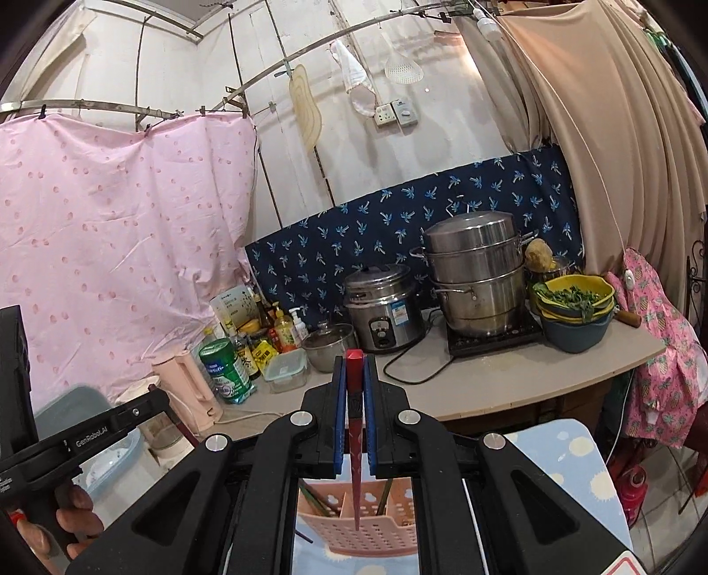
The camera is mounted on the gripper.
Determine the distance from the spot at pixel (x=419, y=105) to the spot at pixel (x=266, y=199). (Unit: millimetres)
836
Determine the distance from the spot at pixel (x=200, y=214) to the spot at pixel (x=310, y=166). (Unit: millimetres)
532
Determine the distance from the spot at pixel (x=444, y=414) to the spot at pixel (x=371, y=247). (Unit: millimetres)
711
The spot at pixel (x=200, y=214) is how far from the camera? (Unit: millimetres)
944
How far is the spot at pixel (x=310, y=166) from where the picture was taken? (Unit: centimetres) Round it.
113
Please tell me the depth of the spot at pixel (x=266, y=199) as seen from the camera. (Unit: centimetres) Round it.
123
